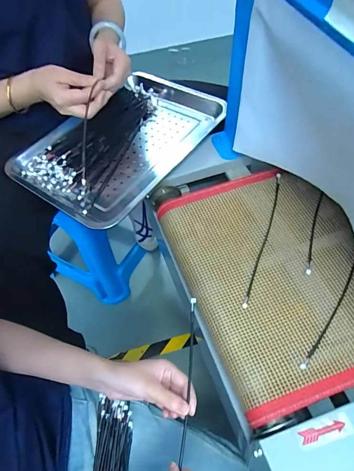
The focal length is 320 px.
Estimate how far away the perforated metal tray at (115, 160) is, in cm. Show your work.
Endpoints: (47, 202), (205, 93)
True size: about 38.7 cm
Size in the image = sqrt((205 - 47)^2 + (202 - 93)^2) = 192 px
Distance from the camera = focal length * true size / size in the image = 320 * 38.7 / 192 = 64.5 cm
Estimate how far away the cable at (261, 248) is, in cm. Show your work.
Endpoints: (280, 174), (245, 309)
True size: about 23.4 cm
Size in the image = sqrt((280 - 245)^2 + (309 - 174)^2) = 139 px
Distance from the camera = focal length * true size / size in the image = 320 * 23.4 / 139 = 53.9 cm
